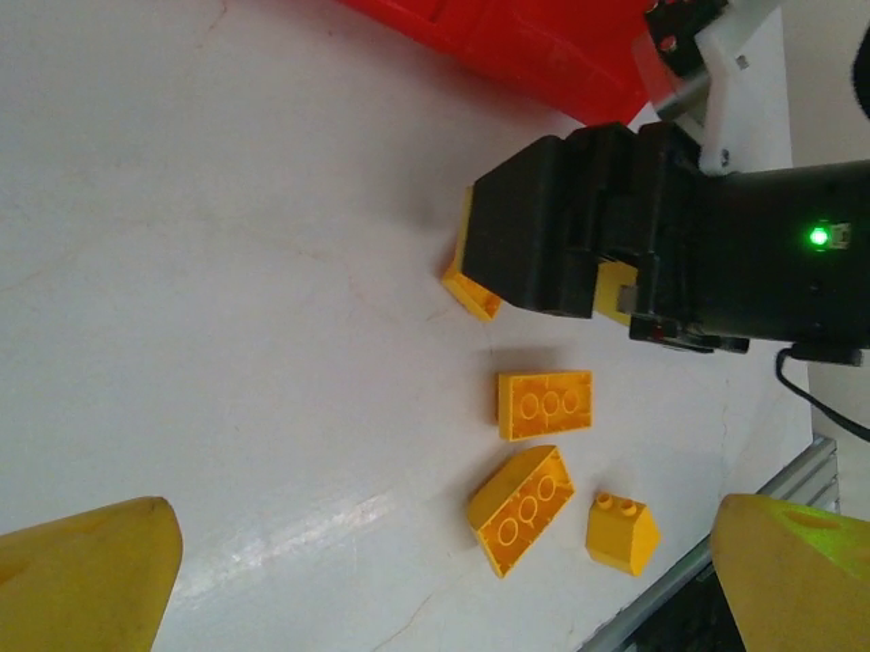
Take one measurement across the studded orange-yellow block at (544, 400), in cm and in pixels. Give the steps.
Real size ≈ 3.1 cm
Endpoints: (544, 374), (546, 433)
Size in the image = √((546 - 544)² + (433 - 374)²) = 59 px
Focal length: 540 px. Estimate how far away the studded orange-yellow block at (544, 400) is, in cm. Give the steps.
Distance = focal length × real size / size in the image = 540 × 3.1 / 59 = 28.4 cm
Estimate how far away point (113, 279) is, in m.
0.18
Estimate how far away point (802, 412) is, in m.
0.55
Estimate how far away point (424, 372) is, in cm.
25.3
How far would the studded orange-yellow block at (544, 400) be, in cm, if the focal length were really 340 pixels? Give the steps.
Distance = focal length × real size / size in the image = 340 × 3.1 / 59 = 17.9 cm
